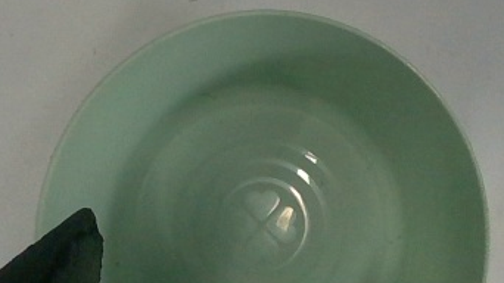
For the fingers to line up with the green bowl at <277, 182>, the hand should shift 1.4 cm left.
The range from the camera to the green bowl at <277, 182> is 20.1 cm.
